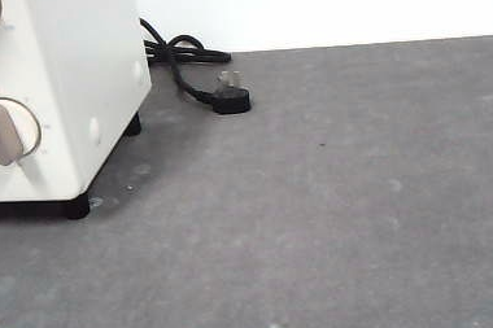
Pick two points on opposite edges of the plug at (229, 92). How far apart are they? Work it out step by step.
Actual size ≈ 3.3 cm
Edge pixels: (214, 92), (248, 92)
Apparent size = 248 − 214 = 34 px
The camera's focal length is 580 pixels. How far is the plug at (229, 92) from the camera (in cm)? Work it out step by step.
Distance from the camera = focal length × actual size / apparent size = 580 × 3.3 / 34 = 56.3 cm
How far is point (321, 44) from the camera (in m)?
0.72
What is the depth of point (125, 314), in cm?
32.3
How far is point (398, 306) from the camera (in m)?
0.32
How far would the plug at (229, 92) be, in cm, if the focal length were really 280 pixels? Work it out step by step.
Distance from the camera = focal length × actual size / apparent size = 280 × 3.3 / 34 = 27.2 cm
